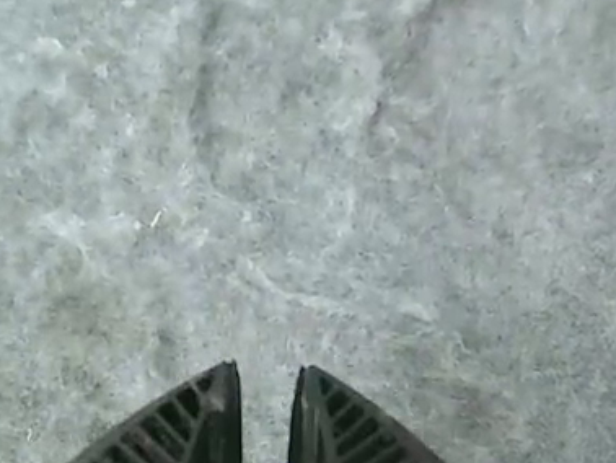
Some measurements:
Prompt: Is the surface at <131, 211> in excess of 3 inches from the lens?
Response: yes

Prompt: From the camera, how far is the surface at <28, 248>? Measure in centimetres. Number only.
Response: 17.9

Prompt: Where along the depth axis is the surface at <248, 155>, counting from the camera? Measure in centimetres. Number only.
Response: 18.3

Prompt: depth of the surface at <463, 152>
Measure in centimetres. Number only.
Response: 18.5

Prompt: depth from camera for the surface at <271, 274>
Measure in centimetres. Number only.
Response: 17.9

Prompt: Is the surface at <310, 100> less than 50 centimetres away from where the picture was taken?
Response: yes

